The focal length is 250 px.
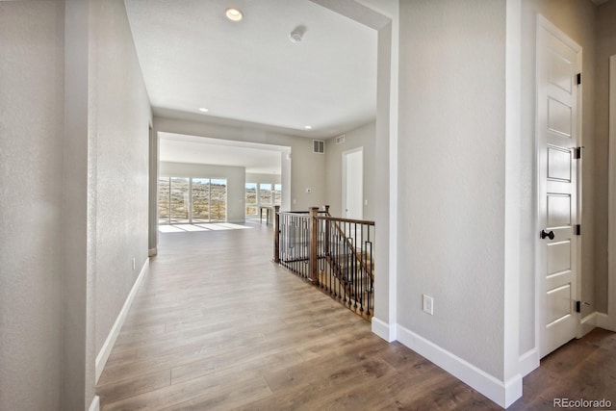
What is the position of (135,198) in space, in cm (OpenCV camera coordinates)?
(-202, -8, 292)

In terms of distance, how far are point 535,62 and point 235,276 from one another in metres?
3.79

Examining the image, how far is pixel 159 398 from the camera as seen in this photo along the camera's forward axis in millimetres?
1392

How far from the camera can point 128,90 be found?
8.20 feet

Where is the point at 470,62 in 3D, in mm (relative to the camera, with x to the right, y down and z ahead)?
(984, -870, 1516)

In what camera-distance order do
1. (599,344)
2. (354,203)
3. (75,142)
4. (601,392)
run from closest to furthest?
(75,142), (601,392), (599,344), (354,203)

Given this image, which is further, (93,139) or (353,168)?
(353,168)

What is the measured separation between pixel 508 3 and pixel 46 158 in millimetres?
2435

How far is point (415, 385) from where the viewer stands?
1508 millimetres

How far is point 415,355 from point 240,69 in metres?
3.63

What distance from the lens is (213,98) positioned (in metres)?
4.22

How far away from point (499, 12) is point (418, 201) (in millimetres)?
1166

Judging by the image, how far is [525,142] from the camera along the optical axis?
1.54 meters

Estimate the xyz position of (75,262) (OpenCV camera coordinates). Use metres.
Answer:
(-1.08, 0.26, 1.16)

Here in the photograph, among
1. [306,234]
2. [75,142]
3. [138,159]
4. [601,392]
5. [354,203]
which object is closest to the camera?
[75,142]

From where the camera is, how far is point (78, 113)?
116 centimetres

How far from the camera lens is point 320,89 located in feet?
12.8

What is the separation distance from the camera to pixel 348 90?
13.0 feet

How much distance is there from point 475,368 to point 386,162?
4.75 ft

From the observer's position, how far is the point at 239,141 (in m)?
5.89

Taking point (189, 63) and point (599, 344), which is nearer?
point (599, 344)

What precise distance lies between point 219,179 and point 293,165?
21.7 feet

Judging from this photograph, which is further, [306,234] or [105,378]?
[306,234]
